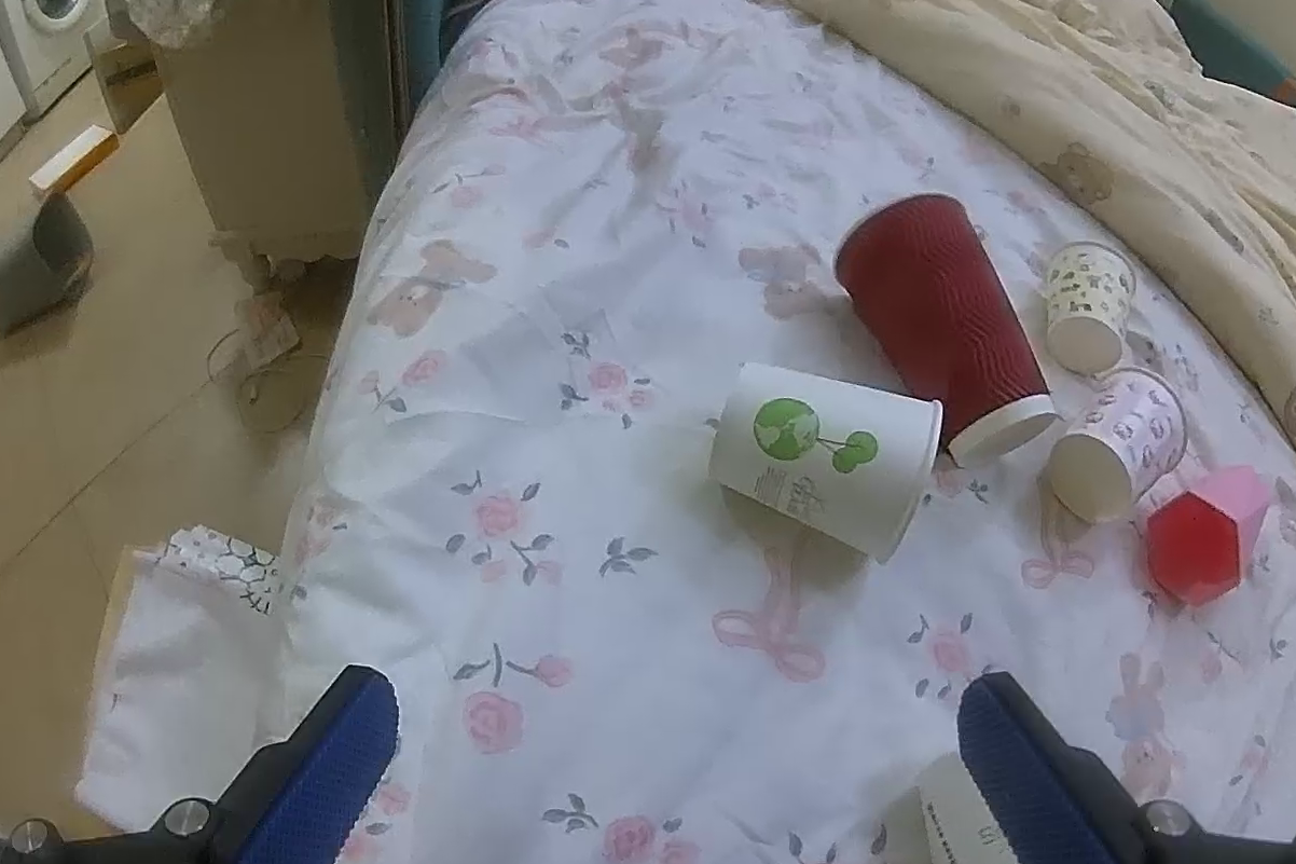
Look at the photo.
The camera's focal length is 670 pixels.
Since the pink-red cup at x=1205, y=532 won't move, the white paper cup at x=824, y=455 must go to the right in the image to meet it.
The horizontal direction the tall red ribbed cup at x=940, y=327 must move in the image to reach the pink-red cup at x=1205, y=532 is right.
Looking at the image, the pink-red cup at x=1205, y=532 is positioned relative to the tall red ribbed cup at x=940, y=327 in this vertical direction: down.
